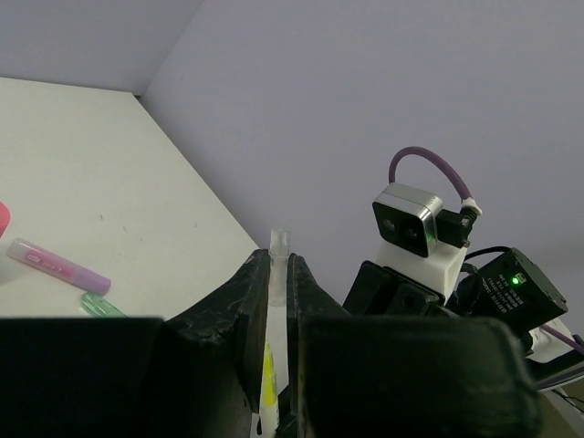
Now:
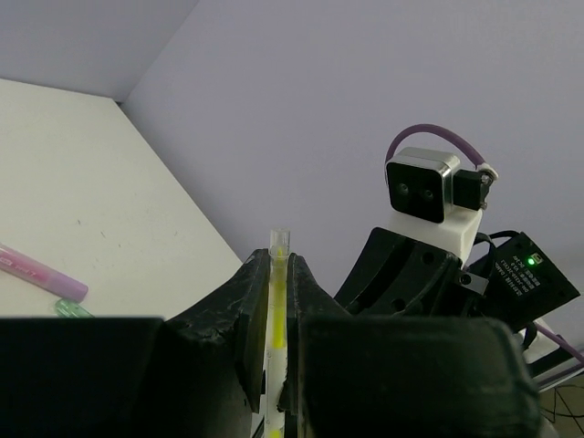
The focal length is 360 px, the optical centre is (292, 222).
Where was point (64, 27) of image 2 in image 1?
[80, 26]
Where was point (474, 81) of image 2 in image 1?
[499, 58]
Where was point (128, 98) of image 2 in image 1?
[146, 91]
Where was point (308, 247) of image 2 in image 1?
[327, 236]
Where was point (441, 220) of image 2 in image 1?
moved
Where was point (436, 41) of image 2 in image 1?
[457, 17]
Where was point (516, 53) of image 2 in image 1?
[546, 25]
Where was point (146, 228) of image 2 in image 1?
[166, 221]
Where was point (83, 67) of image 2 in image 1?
[101, 64]
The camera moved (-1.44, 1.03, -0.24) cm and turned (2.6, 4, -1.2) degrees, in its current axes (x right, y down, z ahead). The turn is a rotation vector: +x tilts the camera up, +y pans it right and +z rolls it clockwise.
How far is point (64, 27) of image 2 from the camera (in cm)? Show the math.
Same point in image 1: (80, 26)
Lens distortion: small
Corrected for the turn = (80, 26) rotated by (-2.6, -4, 1.2) degrees = (55, 34)
Disparity in x = 55 - 64 = -9 px, too small to triangulate
Estimated depth ≈ 59.5 cm
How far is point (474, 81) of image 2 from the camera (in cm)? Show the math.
Same point in image 1: (499, 58)
Lens distortion: small
Corrected for the turn = (499, 58) rotated by (-2.6, -4, 1.2) degrees = (466, 87)
Disparity in x = 466 - 474 = -8 px, too small to triangulate
Estimated depth ≈ 62.6 cm
